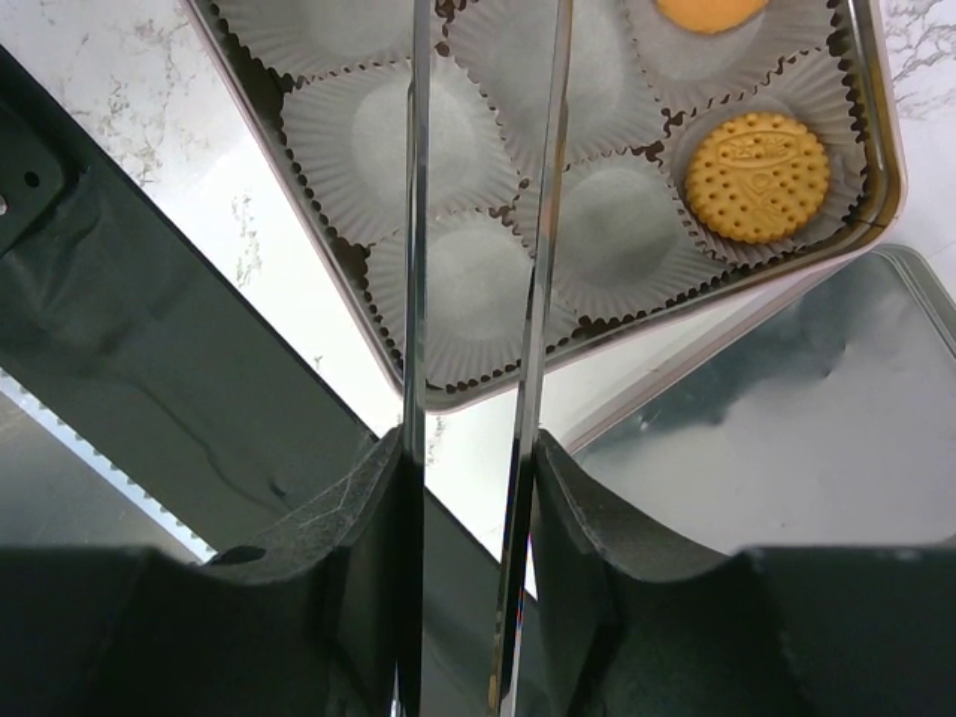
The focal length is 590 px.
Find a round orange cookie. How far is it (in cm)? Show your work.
Pixel: (758, 172)
Opposite edges: (708, 227), (808, 128)
Span in pixels = √((808 − 708)² + (227 − 128)²) = 141 px
Actual span ≈ 4.8 cm
Distance = focal length × actual span / span in pixels = 590 × 4.8 / 141 = 20.1 cm
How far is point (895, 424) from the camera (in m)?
0.274
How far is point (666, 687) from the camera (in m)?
0.053
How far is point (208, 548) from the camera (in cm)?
31.4
